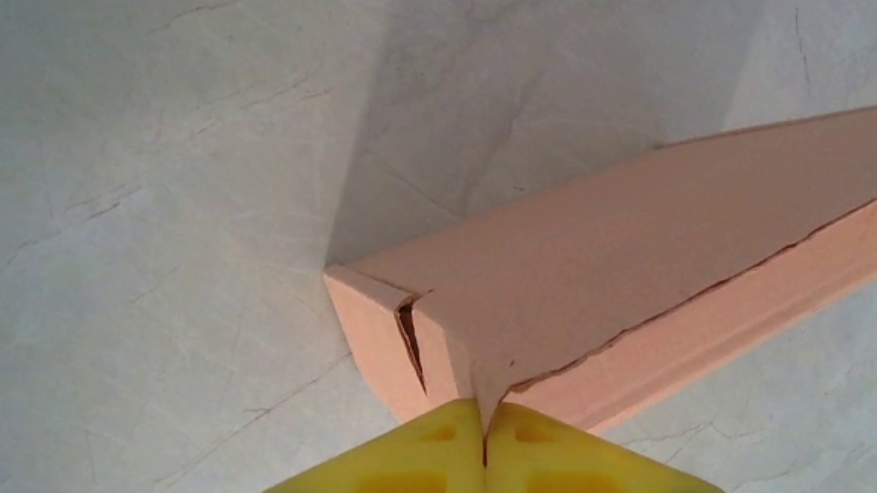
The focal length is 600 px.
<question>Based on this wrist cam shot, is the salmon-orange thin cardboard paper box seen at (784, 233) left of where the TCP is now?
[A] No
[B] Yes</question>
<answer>[A]</answer>
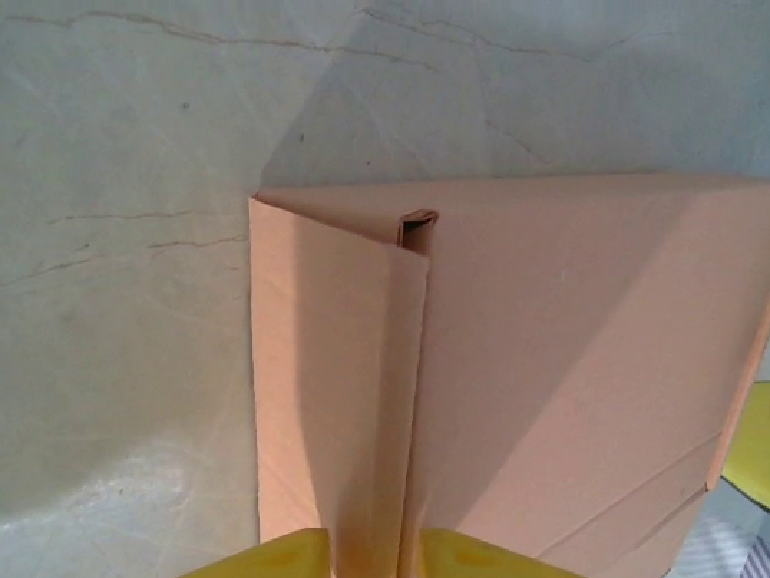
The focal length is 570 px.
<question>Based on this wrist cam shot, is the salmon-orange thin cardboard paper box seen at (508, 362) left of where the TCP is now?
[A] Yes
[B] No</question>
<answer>[B]</answer>
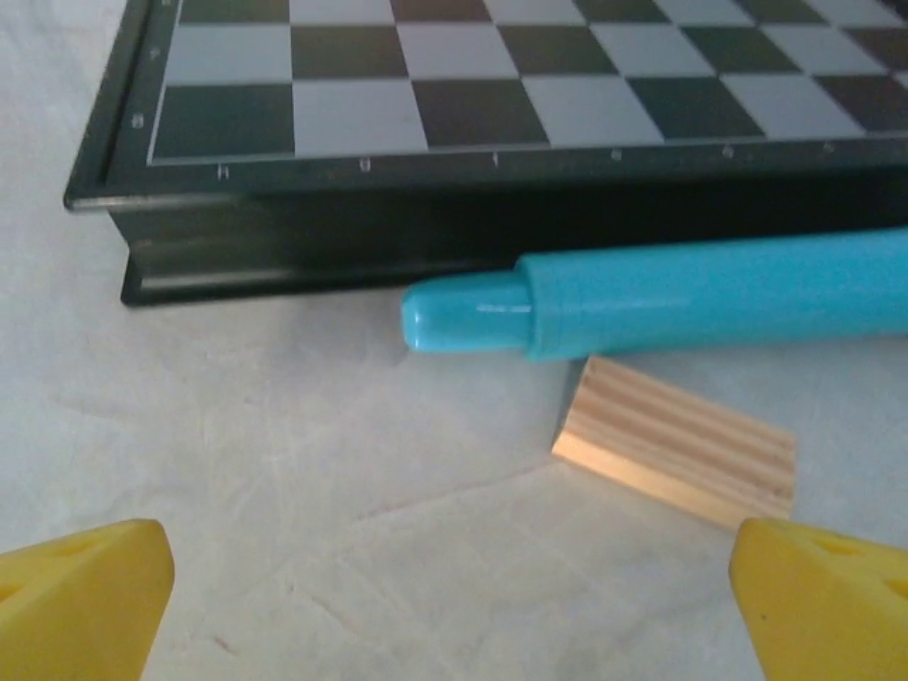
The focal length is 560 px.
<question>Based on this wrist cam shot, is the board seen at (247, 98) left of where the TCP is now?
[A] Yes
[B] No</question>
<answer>[A]</answer>
